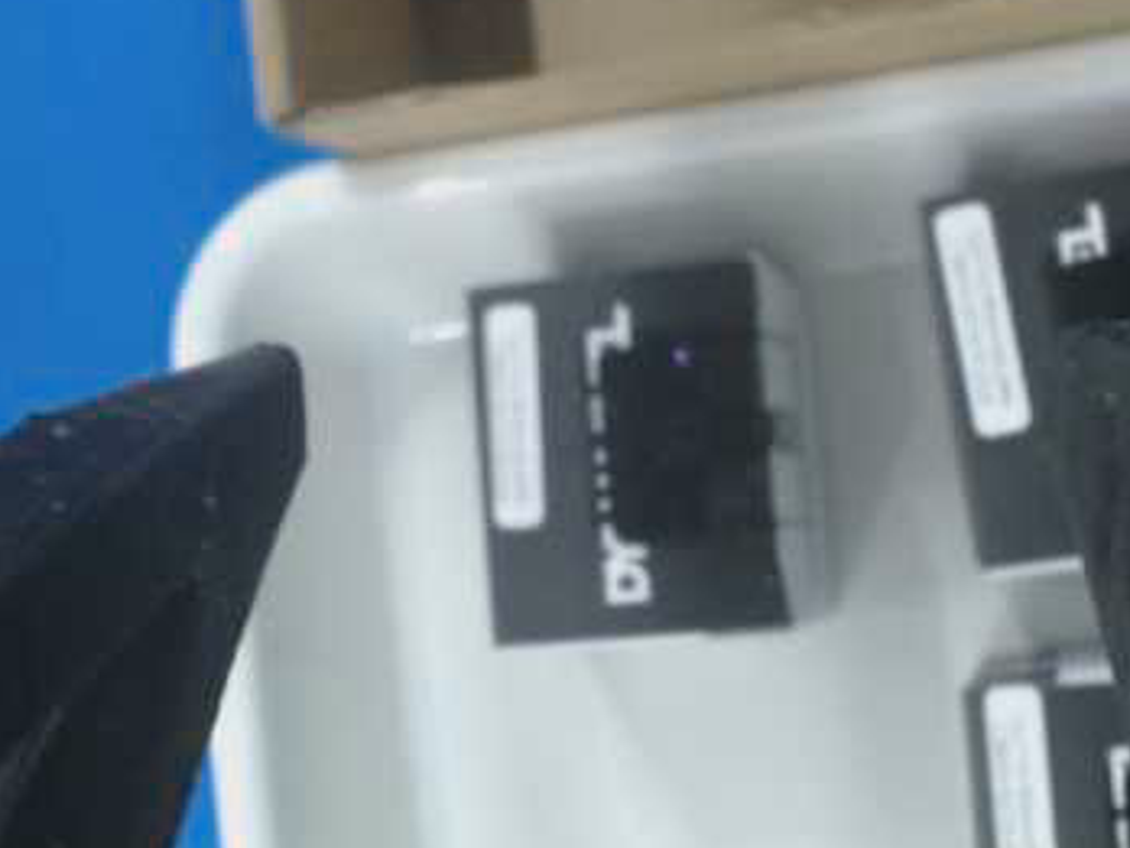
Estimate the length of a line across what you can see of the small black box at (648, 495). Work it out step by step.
Physical size ≈ 5.3 cm
Endpoints: (634, 275), (658, 632)
Size in the image = √((658 - 634)² + (632 - 275)²) = 358 px
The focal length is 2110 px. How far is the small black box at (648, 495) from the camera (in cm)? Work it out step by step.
Depth = focal length · physical size / size in the image = 2110 · 5.3 / 358 = 31.2 cm
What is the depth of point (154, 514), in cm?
12.6
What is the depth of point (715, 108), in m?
0.334
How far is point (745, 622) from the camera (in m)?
0.311
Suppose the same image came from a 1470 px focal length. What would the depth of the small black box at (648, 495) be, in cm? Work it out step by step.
Depth = focal length · physical size / size in the image = 1470 · 5.3 / 358 = 21.8 cm
